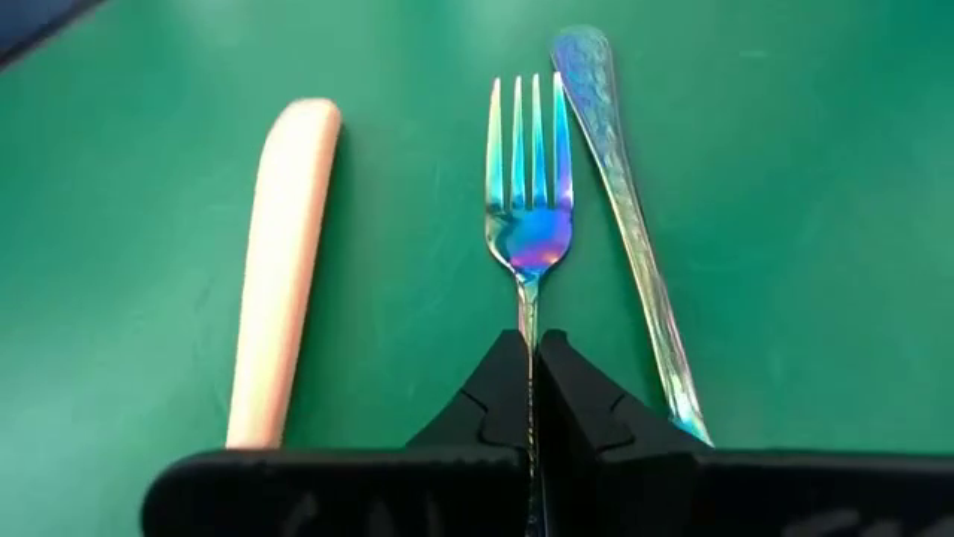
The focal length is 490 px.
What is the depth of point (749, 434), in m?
0.10
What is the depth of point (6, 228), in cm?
16.5
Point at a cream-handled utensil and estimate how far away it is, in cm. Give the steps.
Position in the image: (280, 255)
Endpoints: (246, 268), (312, 280)
Size in the image = sqrt((312 - 246)^2 + (280 - 268)^2) = 67 px
Actual size: about 1.7 cm
Depth = focal length * actual size / size in the image = 490 * 1.7 / 67 = 12.4 cm
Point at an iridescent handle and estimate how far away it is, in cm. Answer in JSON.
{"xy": [626, 224], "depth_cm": 13.0}
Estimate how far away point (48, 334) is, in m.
0.14
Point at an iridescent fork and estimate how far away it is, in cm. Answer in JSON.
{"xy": [525, 194], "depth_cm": 14.0}
